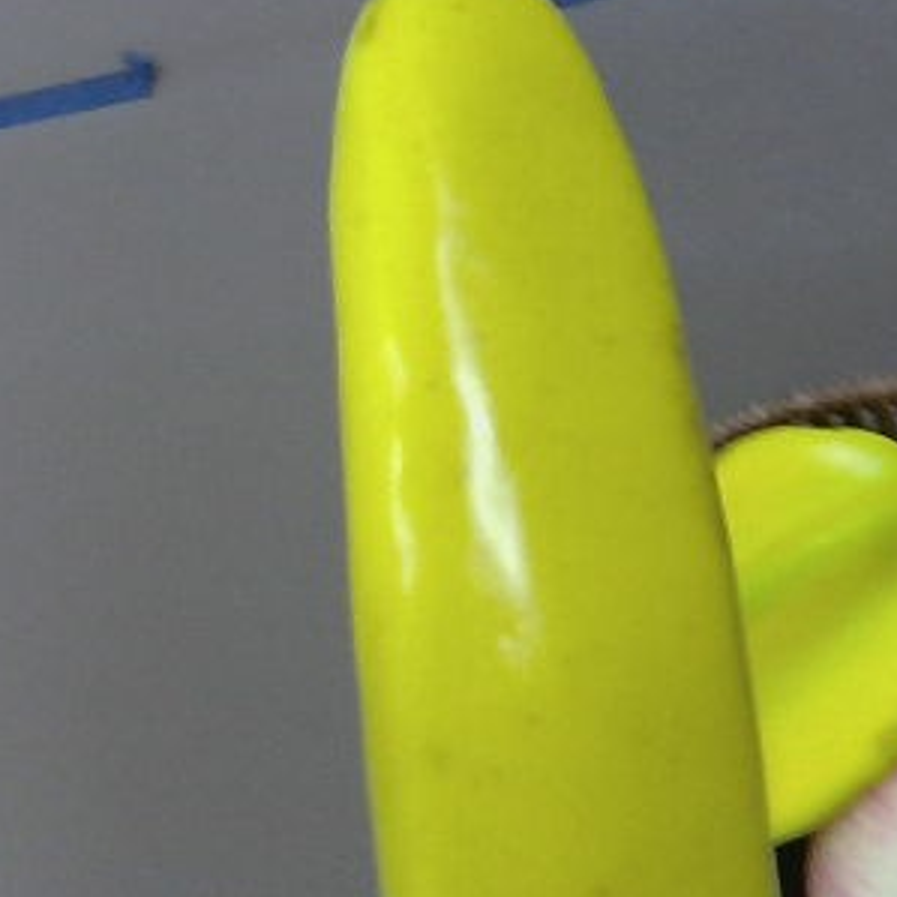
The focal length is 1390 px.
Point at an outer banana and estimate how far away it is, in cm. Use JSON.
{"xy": [559, 739], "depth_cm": 12.0}
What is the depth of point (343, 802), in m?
0.389
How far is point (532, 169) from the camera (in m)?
0.139
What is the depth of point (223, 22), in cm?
41.4
